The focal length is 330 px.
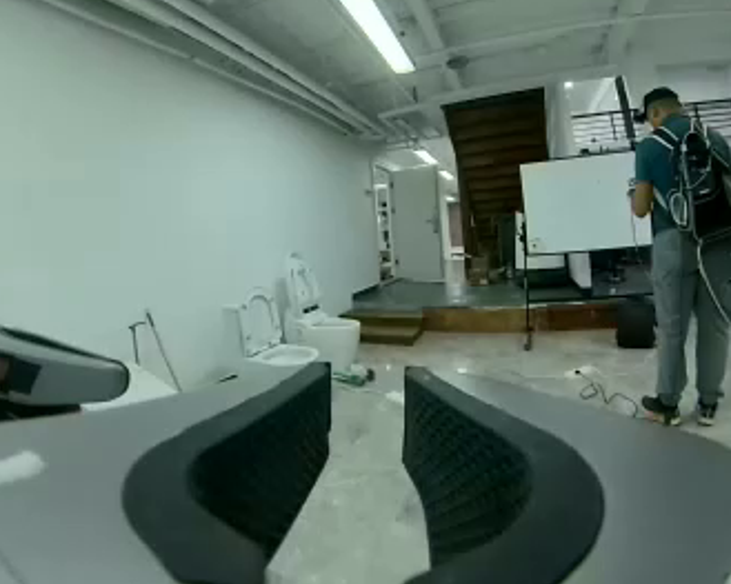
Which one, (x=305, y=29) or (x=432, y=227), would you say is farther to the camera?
(x=432, y=227)

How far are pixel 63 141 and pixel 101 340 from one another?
109.4 cm

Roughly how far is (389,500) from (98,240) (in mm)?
1917

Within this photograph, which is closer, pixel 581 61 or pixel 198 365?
pixel 198 365

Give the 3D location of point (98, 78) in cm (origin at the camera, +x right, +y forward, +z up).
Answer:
(-155.2, 134.8, 110.9)

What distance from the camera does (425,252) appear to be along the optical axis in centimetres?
540.0

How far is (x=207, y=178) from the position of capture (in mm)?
2210

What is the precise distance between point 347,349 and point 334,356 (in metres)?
0.116

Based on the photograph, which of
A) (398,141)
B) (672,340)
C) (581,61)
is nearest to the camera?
(672,340)

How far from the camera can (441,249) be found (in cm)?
526.9

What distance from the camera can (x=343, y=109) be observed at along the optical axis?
3019mm

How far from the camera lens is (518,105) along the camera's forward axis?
336.1cm

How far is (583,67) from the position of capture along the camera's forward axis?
2.462 meters

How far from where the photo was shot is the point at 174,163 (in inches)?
76.39

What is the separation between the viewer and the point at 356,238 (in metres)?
4.365

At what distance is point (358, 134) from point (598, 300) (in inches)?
134.28

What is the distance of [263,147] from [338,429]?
2296 mm

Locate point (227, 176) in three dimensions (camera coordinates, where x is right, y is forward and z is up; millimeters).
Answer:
(-1080, 2375, 856)

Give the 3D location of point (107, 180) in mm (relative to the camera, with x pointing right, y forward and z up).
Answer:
(-1467, 1552, 547)

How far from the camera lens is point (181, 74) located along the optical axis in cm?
182.7

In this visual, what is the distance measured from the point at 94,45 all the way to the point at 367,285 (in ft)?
13.086

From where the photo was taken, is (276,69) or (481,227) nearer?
(276,69)

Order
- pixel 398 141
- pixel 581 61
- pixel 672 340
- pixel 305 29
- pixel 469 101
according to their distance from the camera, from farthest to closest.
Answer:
pixel 398 141 → pixel 469 101 → pixel 581 61 → pixel 305 29 → pixel 672 340
